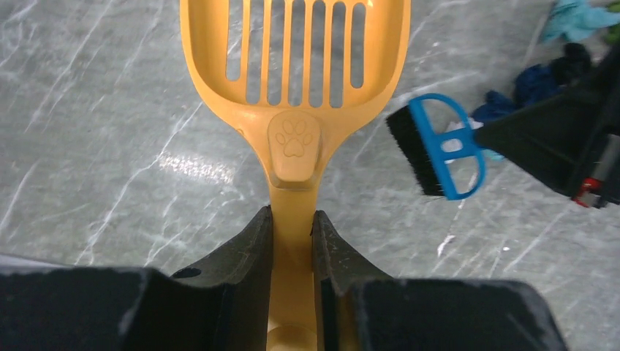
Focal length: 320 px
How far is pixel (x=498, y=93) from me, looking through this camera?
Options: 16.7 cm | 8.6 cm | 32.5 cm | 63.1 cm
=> 32.5 cm
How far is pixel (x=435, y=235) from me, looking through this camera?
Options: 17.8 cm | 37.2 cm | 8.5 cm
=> 37.2 cm
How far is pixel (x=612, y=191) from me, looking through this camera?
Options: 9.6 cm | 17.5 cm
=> 17.5 cm
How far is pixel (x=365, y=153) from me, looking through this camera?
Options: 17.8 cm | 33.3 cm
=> 33.3 cm
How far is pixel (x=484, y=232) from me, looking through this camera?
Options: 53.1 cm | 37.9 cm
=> 37.9 cm
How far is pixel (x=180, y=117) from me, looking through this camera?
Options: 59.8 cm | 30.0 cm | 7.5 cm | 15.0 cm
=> 30.0 cm
